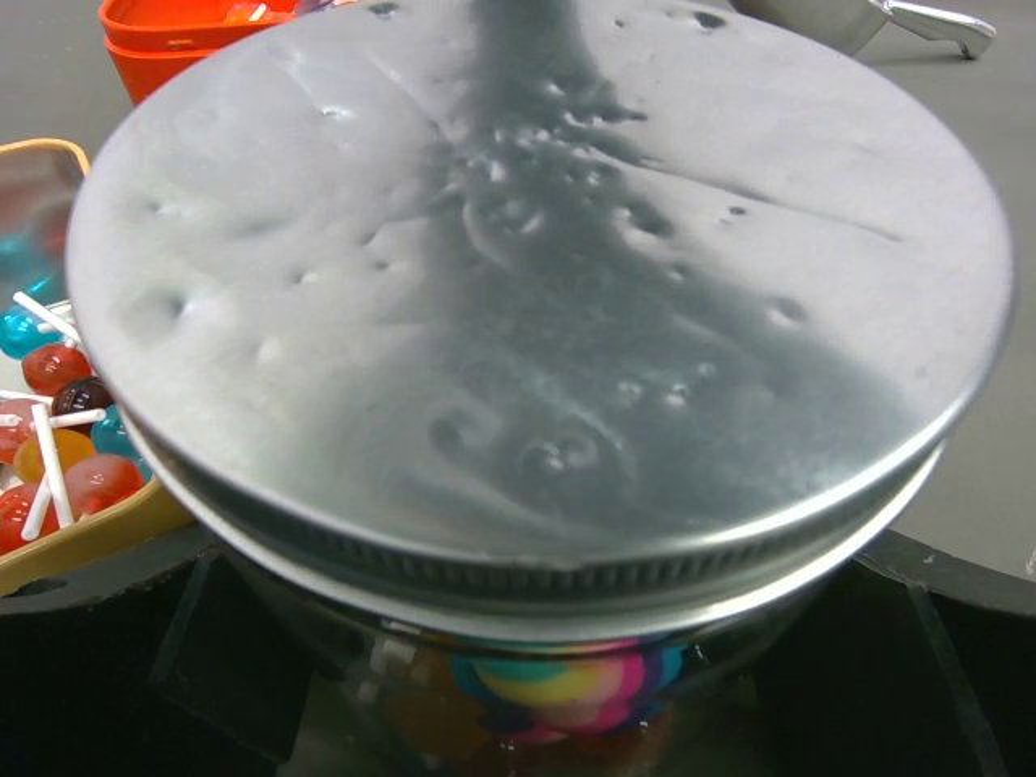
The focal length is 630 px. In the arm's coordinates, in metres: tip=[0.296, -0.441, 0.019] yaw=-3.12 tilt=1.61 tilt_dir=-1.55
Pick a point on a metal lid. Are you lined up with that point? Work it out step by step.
Metal lid: pixel (538, 295)
Spot straight below the gripper: (530, 470)
Offset right in the image ≈ 0.002 m
Offset up in the image ≈ -0.047 m (measured in the arm's xy plane; from this camera angle, the point appears above the landing spot)
Image right, in the arm's axes = (cos(yaw), sin(yaw)) = (cos(-3.12), sin(-3.12)) = (-1.000, -0.022)
Image up, in the arm's axes = (-sin(yaw), cos(yaw)) = (0.022, -1.000)
Move = offset right × image right + offset up × image up = 0.002 × (-1.000, -0.022) + (-0.047) × (0.022, -1.000) = (-0.003, 0.047) m
Goal = tip + move = (0.296, -0.441) + (-0.003, 0.047) = (0.293, -0.394) m
Length of the move = √((-0.003)² + 0.047²) = 0.047 m
Lined up (within 0.02 m)? 0.047 ≥ 0.02, so no
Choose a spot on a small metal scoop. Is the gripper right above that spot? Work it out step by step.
Small metal scoop: pixel (844, 25)
Spot straight below the gripper: (530, 470)
Offset right in the image ≈ 0.149 m
Offset up in the image ≈ 0.244 m
Image right, in the arm's axes = (cos(yaw), sin(yaw)) = (cos(-3.12), sin(-3.12)) = (-1.000, -0.022)
Image up, in the arm's axes = (-sin(yaw), cos(yaw)) = (0.022, -1.000)
Move = offset right × image right + offset up × image up = 0.149 × (-1.000, -0.022) + 0.244 × (0.022, -1.000) = (-0.144, -0.247) m
Goal = tip + move = (0.296, -0.441) + (-0.144, -0.247) = (0.152, -0.688) m
Length of the move = √((-0.144)² + (-0.247)²) = 0.286 m
Lined up (within 0.02 m)? 0.286 ≥ 0.02, so no
